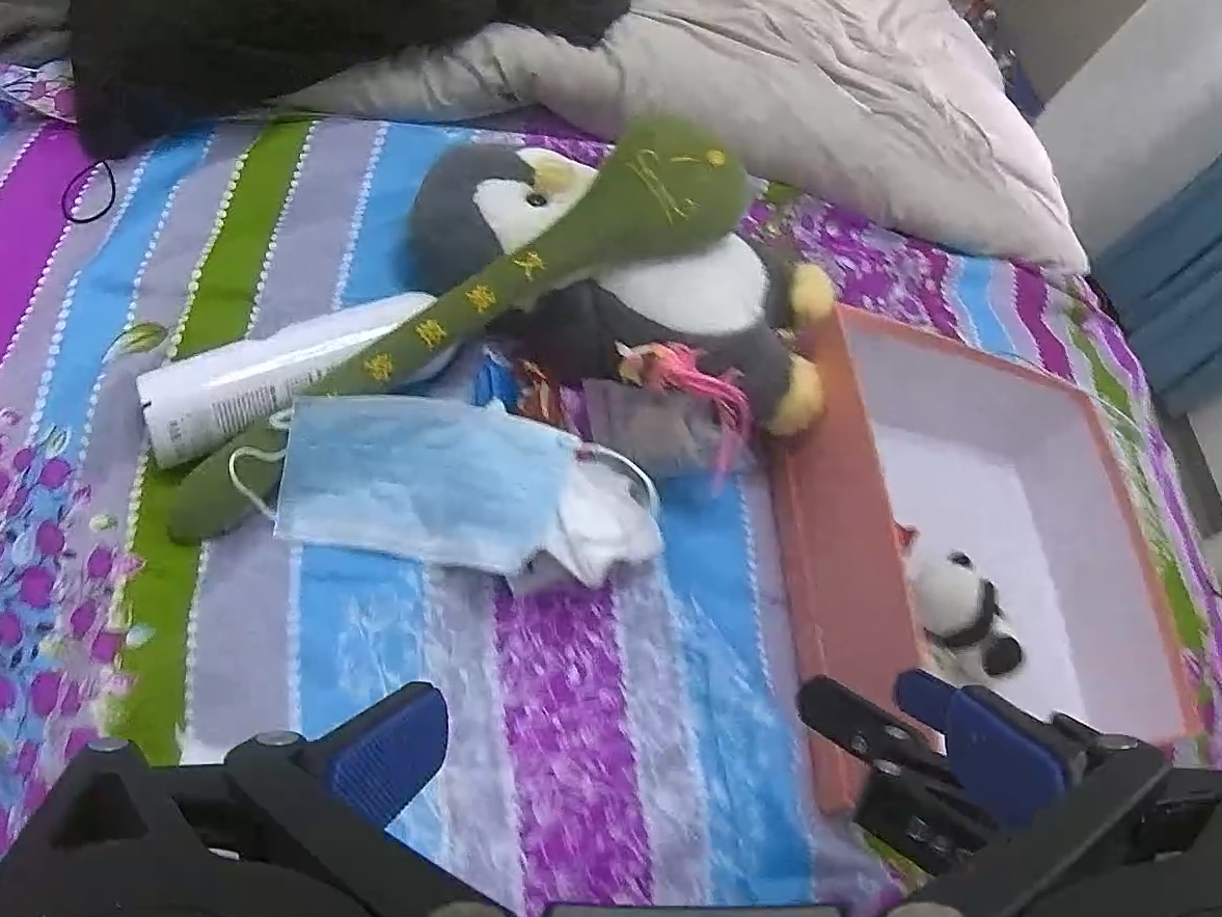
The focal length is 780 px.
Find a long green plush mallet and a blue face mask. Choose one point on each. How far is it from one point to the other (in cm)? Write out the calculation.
Long green plush mallet: pixel (668, 193), depth ~ 49.0 cm
Blue face mask: pixel (454, 484), depth ~ 44.9 cm
Difference in the image plane ~ 23.3 cm
Depth difference = 49.0 - 44.9 = 4.1 cm
Straight-line distance = sqrt(difference in the image plane**2 + depth difference**2) = sqrt(23.3**2 + 4.1**2) = 23.7 cm
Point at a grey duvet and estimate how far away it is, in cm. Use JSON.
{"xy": [898, 137], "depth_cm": 88.2}
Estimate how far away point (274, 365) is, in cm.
40.7
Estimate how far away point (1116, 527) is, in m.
0.636
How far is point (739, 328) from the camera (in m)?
0.528
